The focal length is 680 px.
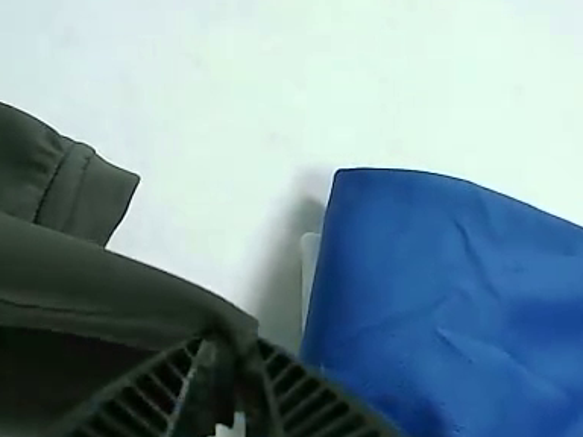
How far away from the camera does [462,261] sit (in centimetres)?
23.2

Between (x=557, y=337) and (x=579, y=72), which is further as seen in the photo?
(x=579, y=72)

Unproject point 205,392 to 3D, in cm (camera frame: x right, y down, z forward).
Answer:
(-1.6, 3.2, 12.3)

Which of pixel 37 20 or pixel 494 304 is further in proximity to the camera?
pixel 37 20

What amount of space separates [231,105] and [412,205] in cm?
9.3

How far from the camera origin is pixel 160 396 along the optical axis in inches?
4.36

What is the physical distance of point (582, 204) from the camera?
32.6 cm

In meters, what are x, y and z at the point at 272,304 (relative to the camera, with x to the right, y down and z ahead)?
(-0.007, 0.032, 0.252)

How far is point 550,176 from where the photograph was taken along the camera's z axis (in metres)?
0.328

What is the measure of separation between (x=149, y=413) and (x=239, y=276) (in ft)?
0.488

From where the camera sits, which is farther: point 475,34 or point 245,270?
point 475,34

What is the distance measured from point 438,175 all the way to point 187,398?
6.64 inches

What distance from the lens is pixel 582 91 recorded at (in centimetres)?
36.6

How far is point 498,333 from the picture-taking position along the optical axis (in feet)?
0.716

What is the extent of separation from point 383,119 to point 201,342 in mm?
205

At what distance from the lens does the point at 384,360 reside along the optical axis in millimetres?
202

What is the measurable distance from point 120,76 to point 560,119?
21.6 cm

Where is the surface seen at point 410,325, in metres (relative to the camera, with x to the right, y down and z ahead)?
(0.037, 0.033, 0.211)

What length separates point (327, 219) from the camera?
0.253 meters

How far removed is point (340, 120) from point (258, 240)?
0.247ft

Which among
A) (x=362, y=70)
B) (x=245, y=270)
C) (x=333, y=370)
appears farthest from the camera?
(x=362, y=70)

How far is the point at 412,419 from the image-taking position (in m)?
0.193

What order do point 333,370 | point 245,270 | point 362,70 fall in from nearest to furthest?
1. point 333,370
2. point 245,270
3. point 362,70
